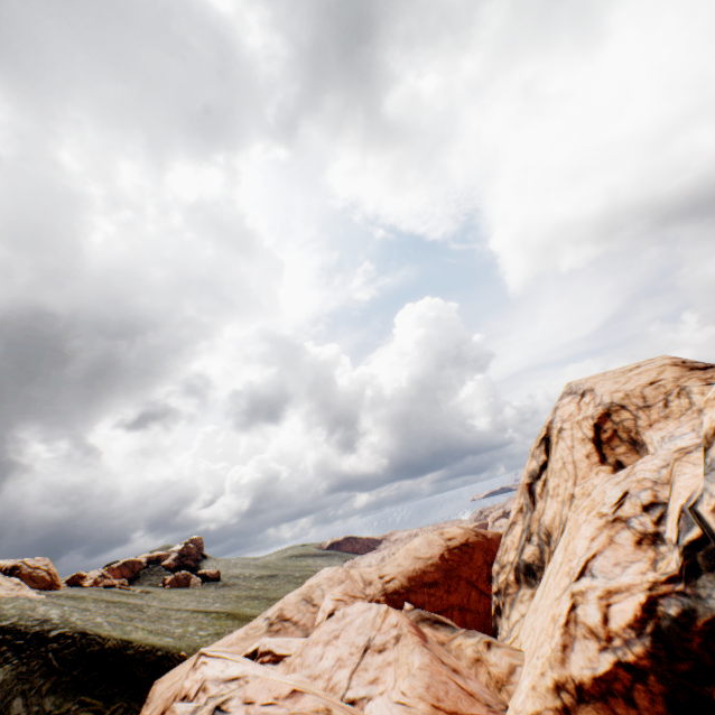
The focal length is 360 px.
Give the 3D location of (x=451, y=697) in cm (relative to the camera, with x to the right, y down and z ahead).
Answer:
(241, 878, 921)

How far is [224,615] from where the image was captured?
59864mm

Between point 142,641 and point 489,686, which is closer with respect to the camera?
point 489,686

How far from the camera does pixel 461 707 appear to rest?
899 centimetres

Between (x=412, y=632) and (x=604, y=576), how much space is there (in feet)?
20.8

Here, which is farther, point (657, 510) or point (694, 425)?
point (694, 425)

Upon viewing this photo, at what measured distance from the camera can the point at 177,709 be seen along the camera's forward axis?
406 inches

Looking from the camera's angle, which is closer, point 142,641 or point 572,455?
point 572,455

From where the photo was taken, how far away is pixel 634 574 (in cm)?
862

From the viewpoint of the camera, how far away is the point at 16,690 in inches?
969

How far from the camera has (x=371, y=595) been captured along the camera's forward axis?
22.7 meters

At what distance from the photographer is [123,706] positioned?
988 inches

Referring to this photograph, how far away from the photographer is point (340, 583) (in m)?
24.5

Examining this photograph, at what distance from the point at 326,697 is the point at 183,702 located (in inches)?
189

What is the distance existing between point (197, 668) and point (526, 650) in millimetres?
11351

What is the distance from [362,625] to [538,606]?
6.50 meters

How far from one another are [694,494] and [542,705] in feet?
19.5

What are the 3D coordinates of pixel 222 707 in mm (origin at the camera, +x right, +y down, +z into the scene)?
(-3245, 8436, 8597)

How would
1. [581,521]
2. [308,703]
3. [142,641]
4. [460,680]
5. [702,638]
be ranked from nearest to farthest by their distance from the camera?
1. [702,638]
2. [308,703]
3. [460,680]
4. [581,521]
5. [142,641]

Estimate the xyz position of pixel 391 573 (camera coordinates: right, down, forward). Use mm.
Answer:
(2280, 14440, 23871)

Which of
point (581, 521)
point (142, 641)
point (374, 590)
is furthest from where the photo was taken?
point (142, 641)

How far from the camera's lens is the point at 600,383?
15.6 m

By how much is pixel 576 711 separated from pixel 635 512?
501 centimetres
